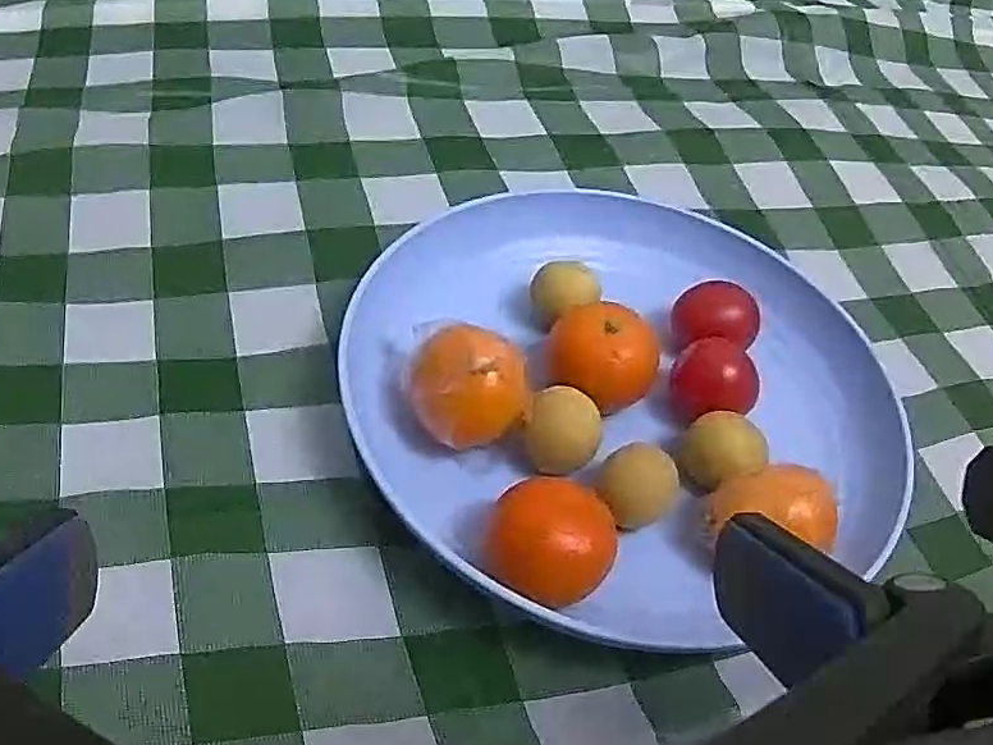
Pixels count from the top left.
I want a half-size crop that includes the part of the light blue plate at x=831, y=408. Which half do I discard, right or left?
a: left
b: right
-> a: left
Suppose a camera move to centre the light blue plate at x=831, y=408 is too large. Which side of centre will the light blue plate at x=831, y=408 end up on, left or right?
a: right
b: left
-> b: left
